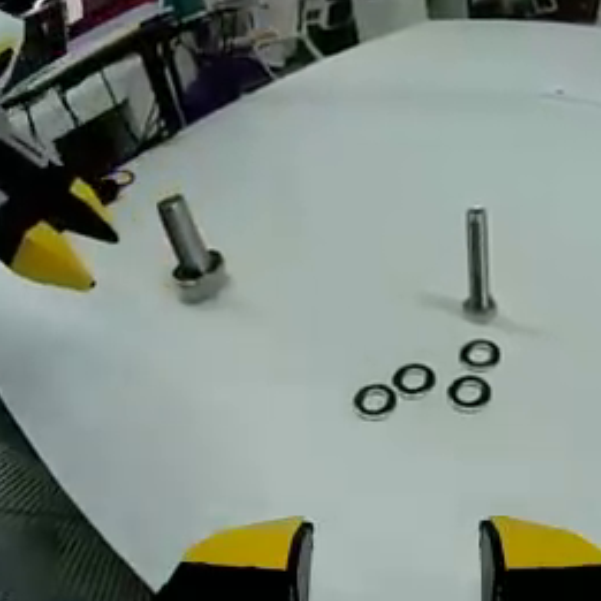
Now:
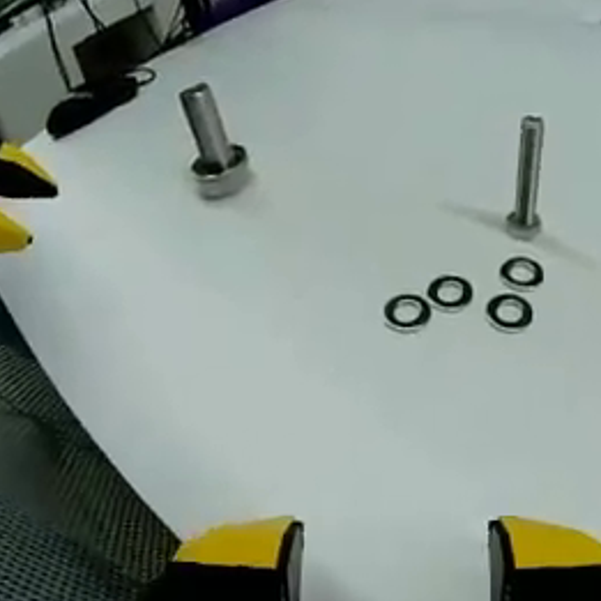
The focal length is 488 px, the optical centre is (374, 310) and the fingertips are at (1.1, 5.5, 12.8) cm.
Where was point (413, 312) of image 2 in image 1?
[380, 400]
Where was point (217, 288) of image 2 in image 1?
[201, 387]
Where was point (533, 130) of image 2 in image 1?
[477, 221]
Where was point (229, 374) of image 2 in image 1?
[216, 465]
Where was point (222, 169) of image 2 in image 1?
[200, 274]
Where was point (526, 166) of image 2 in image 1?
[475, 255]
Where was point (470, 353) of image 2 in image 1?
[435, 434]
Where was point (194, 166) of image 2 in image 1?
[175, 273]
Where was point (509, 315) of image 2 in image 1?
[469, 396]
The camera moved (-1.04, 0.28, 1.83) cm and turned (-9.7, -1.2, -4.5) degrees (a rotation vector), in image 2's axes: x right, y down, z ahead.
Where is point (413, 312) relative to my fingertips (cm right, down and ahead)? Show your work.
Same point in image 1: (380, 400)
Lens distortion: small
With the camera's turn undone = (380, 400) rotated by (9.7, 1.2, 4.5) degrees = (386, 317)
Disparity in x = 386 - 413 = -27 px
Pixels from centre = 386 - 374 = 12 px
Depth = (focal length * move right - pixels from centre * move ahead) / disparity = (488 * (-1.04) - 12 * 1.83) / (-27) = (-507.52 - 21.96) / (-27) = -529.48 / (-27) = 19.6 cm
Right of the camera = (x - centre x) * depth / focal length = (413 - 374) * 19.6 / 488 = 1.6 cm
Down from the camera = (y - centre y) * depth / focal length = (312 - 310) * 19.6 / 488 = 0.1 cm
Offset = (right, down, depth) - fingertips = (1.6, 0.1, 19.6) - (1.1, 5.5, 12.8) = (0.5, -5.4, 6.8) cm
Between the fingers? no
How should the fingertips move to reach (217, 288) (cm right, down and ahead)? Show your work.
Same point in image 1: (201, 387)
Lens distortion: small
With the camera's turn undone = (201, 387) rotated by (9.7, 1.2, 4.5) degrees = (212, 290)
Disparity in x = 212 - 217 = -5 px, too small to triangulate
Depth by eye: about 22.9 cm
Right of the camera: about -7.6 cm
Down from the camera: about -1.0 cm
Offset = (right, down, depth) - fingertips = (-7.6, -1.0, 22.9) - (1.1, 5.5, 12.8) = (-8.7, -6.5, 10.1) cm
Between the fingers? no
